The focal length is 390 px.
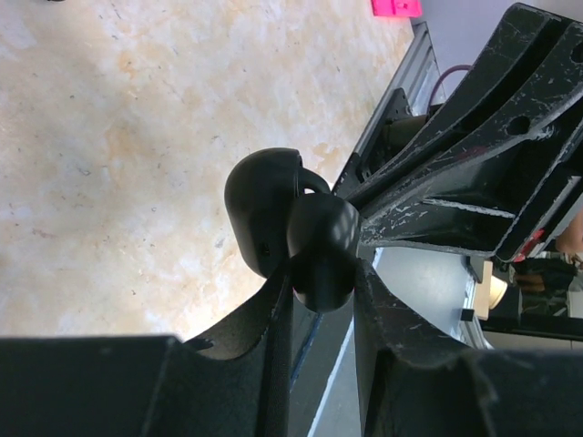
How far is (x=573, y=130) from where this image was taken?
0.468 ft

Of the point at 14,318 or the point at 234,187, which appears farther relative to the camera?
the point at 14,318

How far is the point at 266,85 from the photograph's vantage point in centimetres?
34.8

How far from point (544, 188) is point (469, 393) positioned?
15.3 centimetres

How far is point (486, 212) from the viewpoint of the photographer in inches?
6.59

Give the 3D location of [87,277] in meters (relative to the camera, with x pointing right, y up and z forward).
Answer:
(-0.111, -0.032, 0.226)

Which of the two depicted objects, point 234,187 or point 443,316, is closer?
point 234,187

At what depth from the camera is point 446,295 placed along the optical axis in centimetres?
73.4

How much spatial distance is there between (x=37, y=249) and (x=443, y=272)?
2.170 ft

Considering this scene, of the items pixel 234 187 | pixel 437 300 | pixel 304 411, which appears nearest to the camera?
pixel 234 187

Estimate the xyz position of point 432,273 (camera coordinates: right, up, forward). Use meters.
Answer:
(0.246, -0.096, 0.667)

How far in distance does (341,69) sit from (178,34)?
22.6 cm

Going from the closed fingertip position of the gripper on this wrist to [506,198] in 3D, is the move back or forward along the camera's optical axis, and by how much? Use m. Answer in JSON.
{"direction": "forward", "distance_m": 0.021}

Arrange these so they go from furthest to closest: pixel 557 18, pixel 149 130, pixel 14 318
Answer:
1. pixel 149 130
2. pixel 14 318
3. pixel 557 18

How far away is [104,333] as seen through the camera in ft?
0.76

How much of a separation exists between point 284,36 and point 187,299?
0.832 ft

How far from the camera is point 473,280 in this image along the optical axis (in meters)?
0.91

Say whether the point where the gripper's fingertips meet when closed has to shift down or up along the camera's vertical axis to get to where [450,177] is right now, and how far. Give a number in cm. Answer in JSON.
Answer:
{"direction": "up", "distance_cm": 3.6}

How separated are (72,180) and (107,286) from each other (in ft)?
0.20

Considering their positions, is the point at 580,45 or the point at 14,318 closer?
the point at 580,45

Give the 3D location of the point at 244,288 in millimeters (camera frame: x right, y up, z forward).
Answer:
(-37, -56, 321)

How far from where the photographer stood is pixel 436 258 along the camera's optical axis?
694 mm

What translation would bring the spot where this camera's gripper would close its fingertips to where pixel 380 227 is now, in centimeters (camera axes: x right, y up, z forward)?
(2.3, 1.6, 1.0)

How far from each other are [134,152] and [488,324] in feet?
14.61

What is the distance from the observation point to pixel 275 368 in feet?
0.28

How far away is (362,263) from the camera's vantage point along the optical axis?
0.14 m

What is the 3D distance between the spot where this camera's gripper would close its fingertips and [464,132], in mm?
82
